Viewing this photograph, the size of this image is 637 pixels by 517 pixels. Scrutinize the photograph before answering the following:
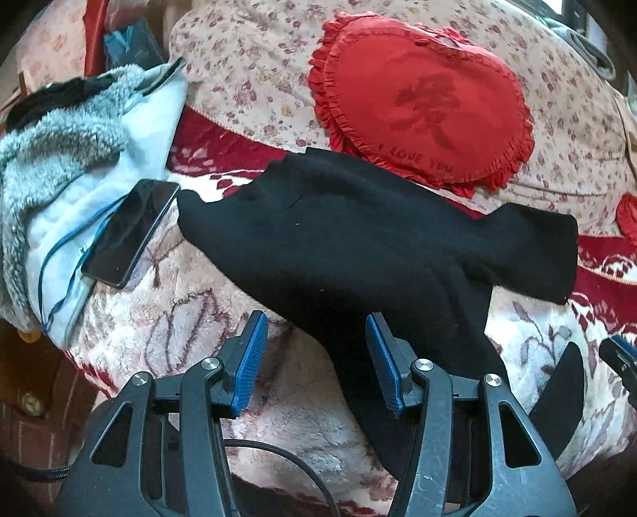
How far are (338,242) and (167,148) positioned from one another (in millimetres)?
308

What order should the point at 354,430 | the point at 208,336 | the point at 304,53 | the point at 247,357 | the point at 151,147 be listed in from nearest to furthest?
the point at 247,357 < the point at 354,430 < the point at 208,336 < the point at 151,147 < the point at 304,53

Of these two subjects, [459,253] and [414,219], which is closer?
[459,253]

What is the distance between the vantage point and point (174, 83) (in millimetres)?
329

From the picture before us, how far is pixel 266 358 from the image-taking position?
0.17 meters

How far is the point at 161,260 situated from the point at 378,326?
208mm

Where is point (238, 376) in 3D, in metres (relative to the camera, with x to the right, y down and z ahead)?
(-0.026, 0.039, 0.074)

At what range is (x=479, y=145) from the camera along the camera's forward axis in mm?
309

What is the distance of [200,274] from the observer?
0.20 metres

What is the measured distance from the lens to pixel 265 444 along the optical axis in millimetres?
139

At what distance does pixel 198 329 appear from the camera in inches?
6.85

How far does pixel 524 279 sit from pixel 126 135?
54.6cm

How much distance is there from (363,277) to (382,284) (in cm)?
1.4

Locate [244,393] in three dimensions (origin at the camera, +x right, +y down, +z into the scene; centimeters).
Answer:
(-2.5, 4.7, 7.5)

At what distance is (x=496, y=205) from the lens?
0.41 m

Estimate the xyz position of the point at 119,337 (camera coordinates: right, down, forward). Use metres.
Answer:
(-0.184, 0.073, 0.167)

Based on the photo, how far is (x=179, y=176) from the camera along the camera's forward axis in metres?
0.31

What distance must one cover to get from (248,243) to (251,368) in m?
0.12

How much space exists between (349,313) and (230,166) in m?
0.28

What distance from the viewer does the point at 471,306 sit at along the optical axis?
6.67 inches

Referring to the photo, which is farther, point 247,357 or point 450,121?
point 450,121

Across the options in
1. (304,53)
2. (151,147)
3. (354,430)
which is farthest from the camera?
(304,53)

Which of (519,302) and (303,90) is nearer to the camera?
(519,302)
